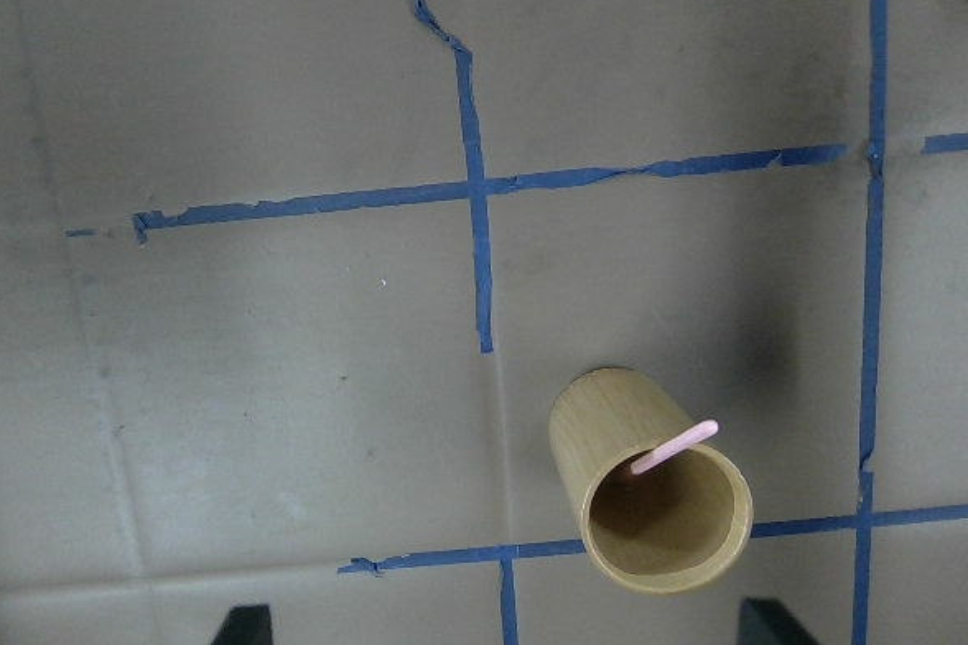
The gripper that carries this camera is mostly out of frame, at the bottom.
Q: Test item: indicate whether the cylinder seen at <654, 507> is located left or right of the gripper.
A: Right
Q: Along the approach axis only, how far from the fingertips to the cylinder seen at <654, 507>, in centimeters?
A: 27.9 centimeters
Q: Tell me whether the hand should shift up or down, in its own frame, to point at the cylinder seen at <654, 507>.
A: Down
